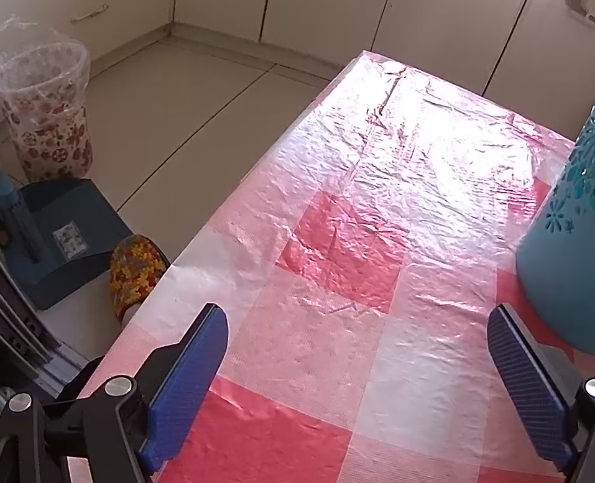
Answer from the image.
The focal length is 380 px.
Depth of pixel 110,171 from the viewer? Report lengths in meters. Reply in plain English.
The camera sees pixel 110,171 at a depth of 0.78 m.

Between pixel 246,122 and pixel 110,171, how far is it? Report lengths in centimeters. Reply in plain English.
The distance separating pixel 110,171 and pixel 246,122 is roughly 38 cm.

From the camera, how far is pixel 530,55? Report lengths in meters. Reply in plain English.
From the viewpoint of this photo, pixel 530,55 is 0.83 m away.

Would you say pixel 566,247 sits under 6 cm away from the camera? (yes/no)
no

